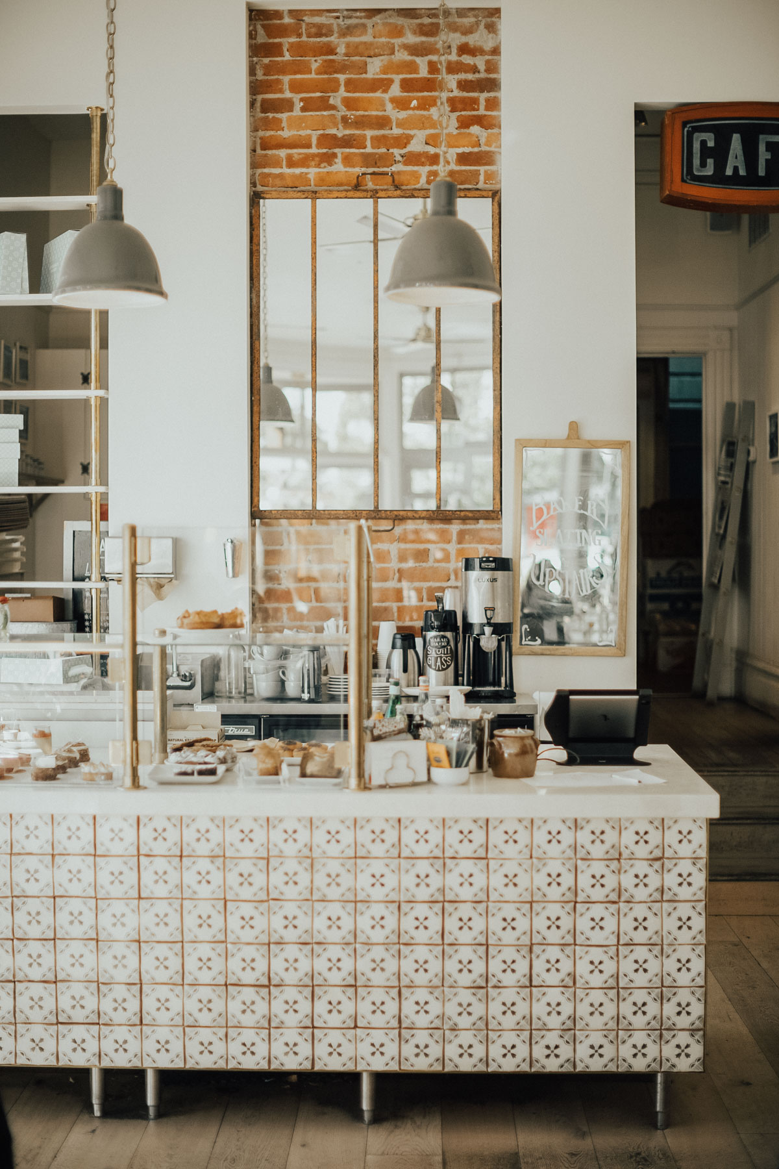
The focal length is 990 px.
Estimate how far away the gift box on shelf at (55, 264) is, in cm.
441.4
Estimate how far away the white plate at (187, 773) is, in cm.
262.7
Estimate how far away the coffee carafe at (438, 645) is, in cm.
397.7
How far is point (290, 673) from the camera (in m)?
3.229
